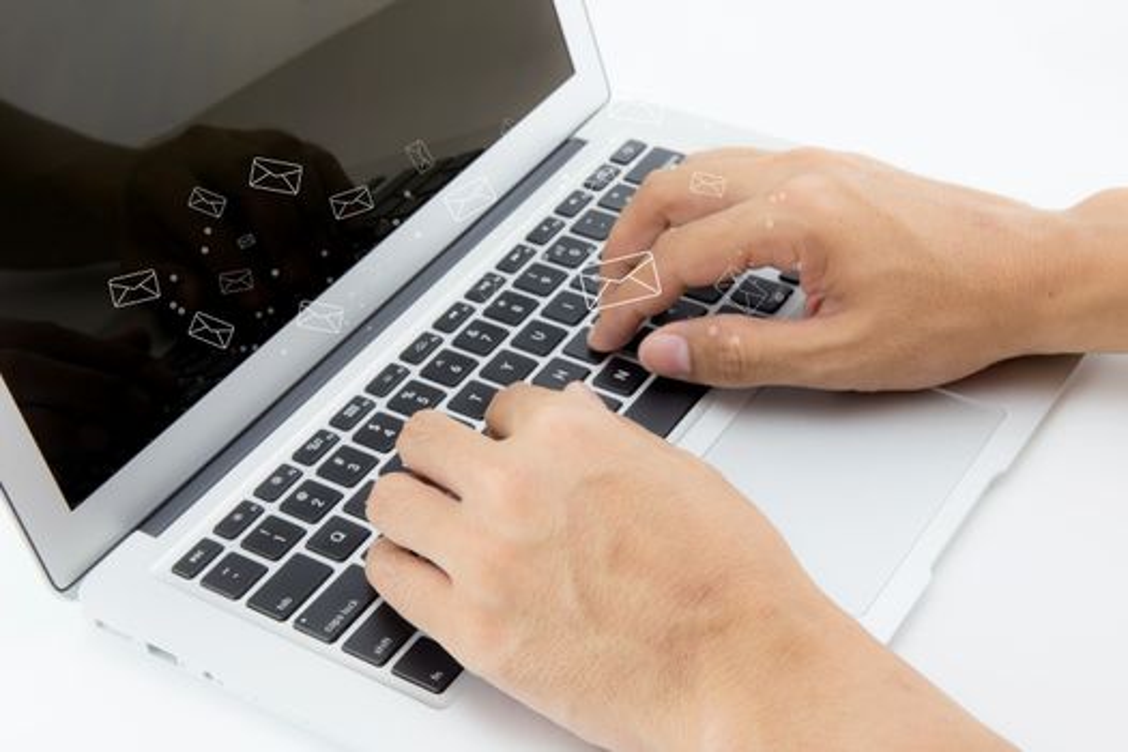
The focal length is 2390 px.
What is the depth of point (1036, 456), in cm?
83.9
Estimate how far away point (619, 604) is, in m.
0.727
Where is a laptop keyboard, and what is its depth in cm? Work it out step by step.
Location: (460, 381)
Edges: (254, 613), (680, 157)
Apparent size = √((680 - 254)² + (613 - 157)²) = 624 px
True size ≈ 22.0 cm
Distance from the camera = focal length × true size / apparent size = 2390 × 22.0 / 624 = 84.3 cm
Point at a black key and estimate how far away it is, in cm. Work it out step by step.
Location: (291, 587)
Edges: (258, 611), (323, 564)
Apparent size = √((323 - 258)² + (611 - 564)²) = 80 px
True size ≈ 2.6 cm
Distance from the camera = focal length × true size / apparent size = 2390 × 2.6 / 80 = 77.7 cm
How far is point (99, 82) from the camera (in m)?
0.785
